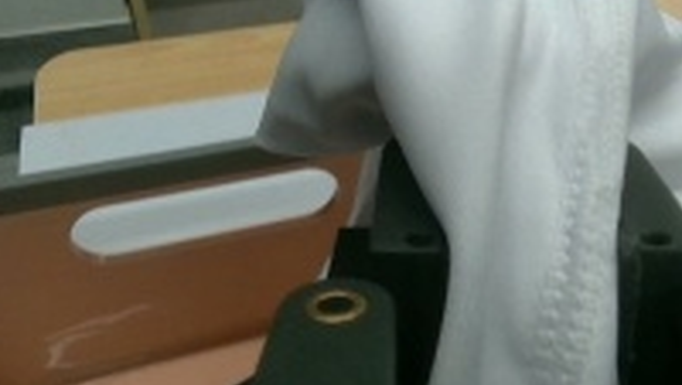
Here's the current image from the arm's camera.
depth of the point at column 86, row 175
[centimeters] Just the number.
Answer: 22.7
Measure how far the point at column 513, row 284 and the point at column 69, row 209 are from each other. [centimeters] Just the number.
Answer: 18.2
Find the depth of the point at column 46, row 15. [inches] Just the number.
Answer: 55.9
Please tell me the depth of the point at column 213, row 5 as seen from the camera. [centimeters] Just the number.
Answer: 164.8
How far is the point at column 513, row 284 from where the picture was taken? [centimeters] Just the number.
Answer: 8.1
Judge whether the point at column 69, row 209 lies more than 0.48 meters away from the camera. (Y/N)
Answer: N
